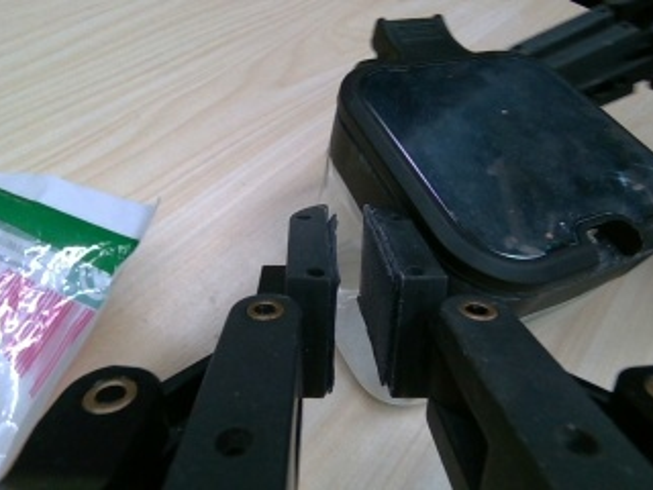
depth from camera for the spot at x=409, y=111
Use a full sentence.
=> The distance between the lens and the spot at x=409, y=111 is 10.8 centimeters.
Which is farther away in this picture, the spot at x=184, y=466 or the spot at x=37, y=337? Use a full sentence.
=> Given the spot at x=184, y=466 and the spot at x=37, y=337, the farther one from the lens is the spot at x=37, y=337.
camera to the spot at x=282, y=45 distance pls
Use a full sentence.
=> From the viewpoint of this photo, the spot at x=282, y=45 is 28.1 centimeters away.
